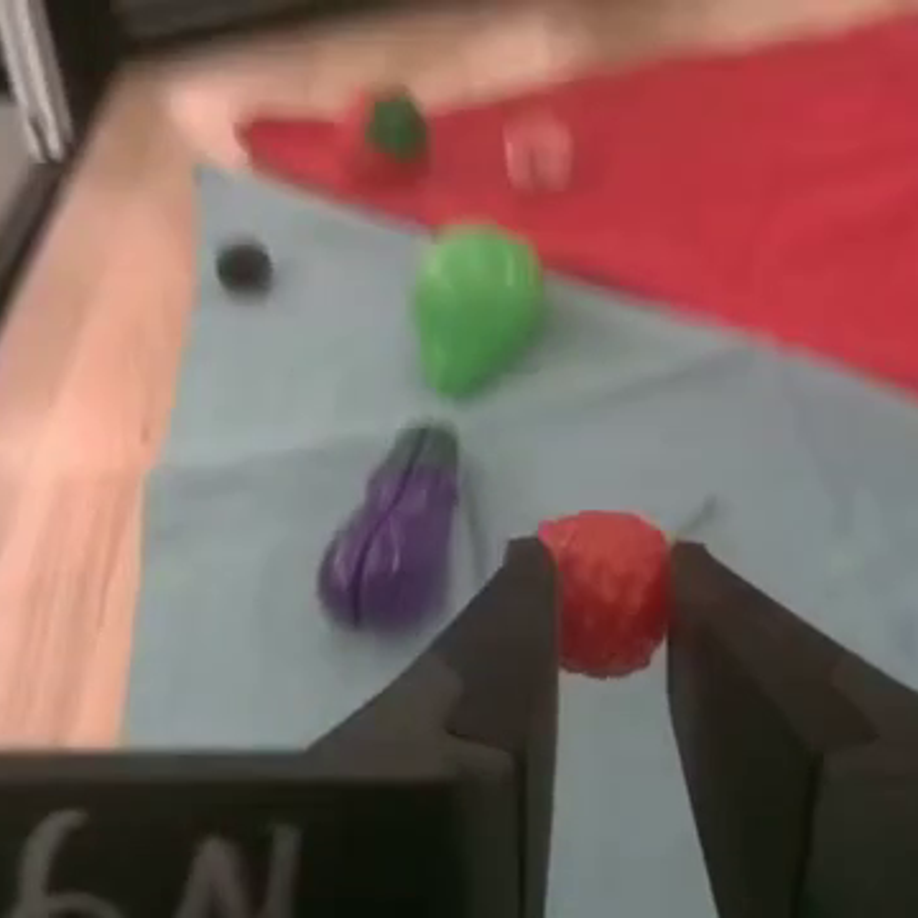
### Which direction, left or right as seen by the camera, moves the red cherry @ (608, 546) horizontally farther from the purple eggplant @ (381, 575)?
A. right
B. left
A

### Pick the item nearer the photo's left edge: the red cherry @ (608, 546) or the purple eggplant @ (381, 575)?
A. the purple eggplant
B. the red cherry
A

